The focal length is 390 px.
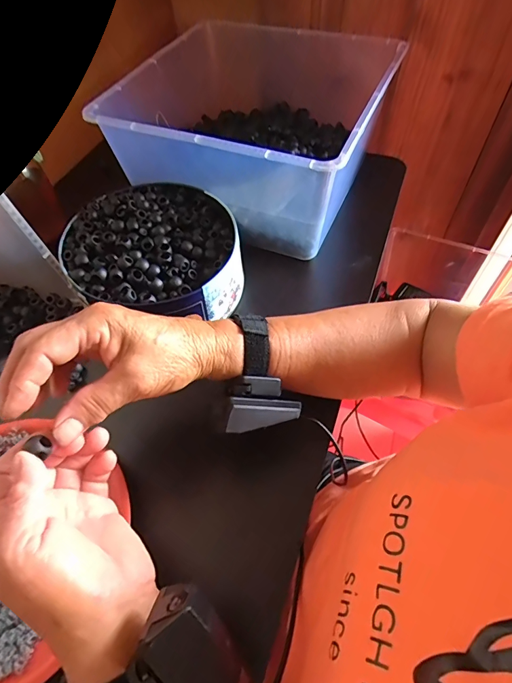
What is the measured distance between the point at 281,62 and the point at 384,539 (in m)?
0.613

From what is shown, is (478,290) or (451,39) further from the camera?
(478,290)

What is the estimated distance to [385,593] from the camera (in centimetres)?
19.3

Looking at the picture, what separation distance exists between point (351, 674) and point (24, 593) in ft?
0.524

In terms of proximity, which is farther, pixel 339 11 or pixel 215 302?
pixel 339 11

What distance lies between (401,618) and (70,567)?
164 millimetres

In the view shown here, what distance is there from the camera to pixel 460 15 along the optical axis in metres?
0.512

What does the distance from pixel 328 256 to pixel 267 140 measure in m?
0.183

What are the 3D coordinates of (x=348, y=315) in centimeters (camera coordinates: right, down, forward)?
(7.9, -2.2, 33.7)

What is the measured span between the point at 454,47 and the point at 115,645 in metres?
0.740

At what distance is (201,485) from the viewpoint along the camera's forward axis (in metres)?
0.395

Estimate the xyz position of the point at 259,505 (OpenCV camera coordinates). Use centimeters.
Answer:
(0.4, 16.4, 39.3)

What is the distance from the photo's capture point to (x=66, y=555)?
20.6 centimetres

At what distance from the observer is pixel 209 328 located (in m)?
0.295

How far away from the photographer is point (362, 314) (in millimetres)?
337

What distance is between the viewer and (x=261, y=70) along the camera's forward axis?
582mm

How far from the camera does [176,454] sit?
403 mm

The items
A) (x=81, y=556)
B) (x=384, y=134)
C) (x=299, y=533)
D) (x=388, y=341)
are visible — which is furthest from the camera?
(x=384, y=134)

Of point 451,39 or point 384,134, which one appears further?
point 384,134

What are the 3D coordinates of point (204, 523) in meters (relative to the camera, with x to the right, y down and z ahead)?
(-0.050, 0.175, 0.378)

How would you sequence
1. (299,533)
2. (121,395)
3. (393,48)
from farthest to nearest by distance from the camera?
(393,48), (299,533), (121,395)

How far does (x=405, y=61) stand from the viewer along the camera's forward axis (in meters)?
0.580

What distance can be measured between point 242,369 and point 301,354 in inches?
1.93
